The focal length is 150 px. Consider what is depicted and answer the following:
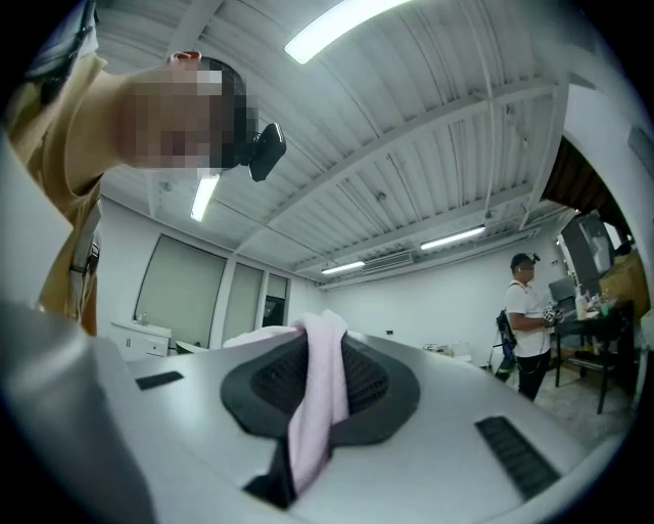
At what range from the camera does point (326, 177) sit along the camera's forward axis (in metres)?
1.642

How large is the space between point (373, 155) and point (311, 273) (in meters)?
3.885

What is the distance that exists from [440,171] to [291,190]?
6.453ft

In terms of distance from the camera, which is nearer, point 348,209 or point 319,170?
point 319,170

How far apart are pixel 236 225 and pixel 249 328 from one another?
244.7cm

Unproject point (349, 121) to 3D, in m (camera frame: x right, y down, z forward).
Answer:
(0.232, -1.265, 1.164)

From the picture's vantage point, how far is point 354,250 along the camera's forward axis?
126.51 inches

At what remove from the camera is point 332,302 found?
16.608 feet

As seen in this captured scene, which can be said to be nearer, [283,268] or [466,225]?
[466,225]

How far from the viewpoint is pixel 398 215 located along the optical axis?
235.3cm

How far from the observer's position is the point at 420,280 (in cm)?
348.1

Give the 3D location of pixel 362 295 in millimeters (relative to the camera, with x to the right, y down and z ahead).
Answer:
(1099, 1148, 4442)

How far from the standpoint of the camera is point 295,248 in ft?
11.429

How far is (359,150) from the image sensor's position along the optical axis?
141.4cm

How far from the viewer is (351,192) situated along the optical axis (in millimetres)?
2005

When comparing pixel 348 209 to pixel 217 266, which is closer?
pixel 348 209

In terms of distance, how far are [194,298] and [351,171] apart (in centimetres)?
371.3

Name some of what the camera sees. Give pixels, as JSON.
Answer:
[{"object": "pink strip", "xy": [314, 409]}]
